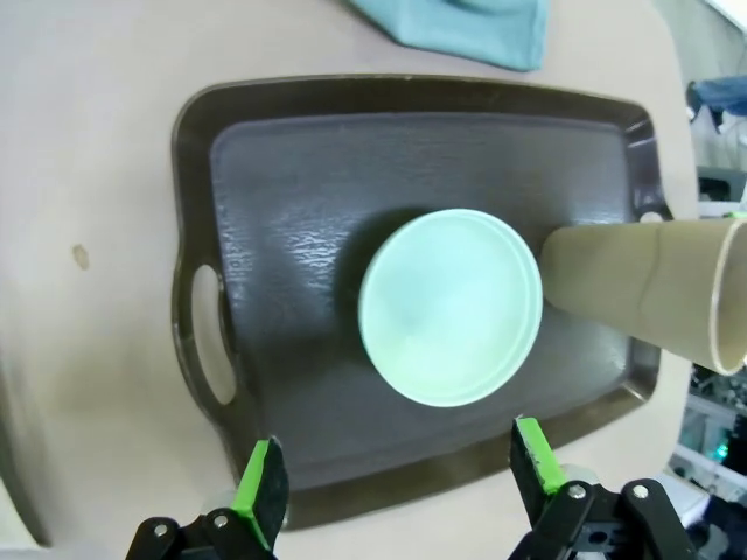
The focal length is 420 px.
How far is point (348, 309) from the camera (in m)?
0.274
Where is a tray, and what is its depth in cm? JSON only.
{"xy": [281, 210], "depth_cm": 24.6}
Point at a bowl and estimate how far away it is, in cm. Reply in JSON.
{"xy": [451, 306], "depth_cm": 27.3}
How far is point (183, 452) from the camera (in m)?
0.245
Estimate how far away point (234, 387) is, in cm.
25.1
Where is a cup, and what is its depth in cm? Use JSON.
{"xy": [637, 298], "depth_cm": 22.4}
